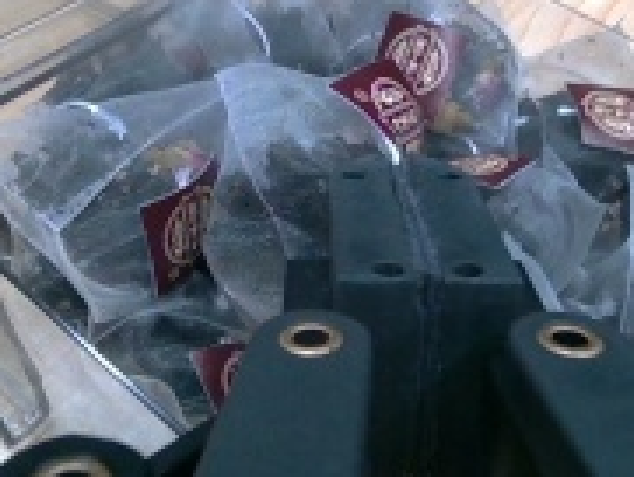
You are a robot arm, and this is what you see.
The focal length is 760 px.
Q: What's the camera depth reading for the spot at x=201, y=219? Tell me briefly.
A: About 5.0 inches from the camera.
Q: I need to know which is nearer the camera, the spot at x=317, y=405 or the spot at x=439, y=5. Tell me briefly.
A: The spot at x=317, y=405 sits closer.
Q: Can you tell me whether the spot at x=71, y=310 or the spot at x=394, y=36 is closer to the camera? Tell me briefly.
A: The closer one is the spot at x=71, y=310.
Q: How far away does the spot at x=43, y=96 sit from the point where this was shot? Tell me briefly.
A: Looks like 5.7 inches.
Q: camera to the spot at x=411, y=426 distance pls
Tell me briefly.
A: Somewhere near 3.3 inches.
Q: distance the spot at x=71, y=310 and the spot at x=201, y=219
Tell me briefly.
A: About 1.1 inches, straight-line.
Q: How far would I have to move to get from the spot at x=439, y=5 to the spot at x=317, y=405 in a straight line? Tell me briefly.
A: They're about 5.0 inches apart.
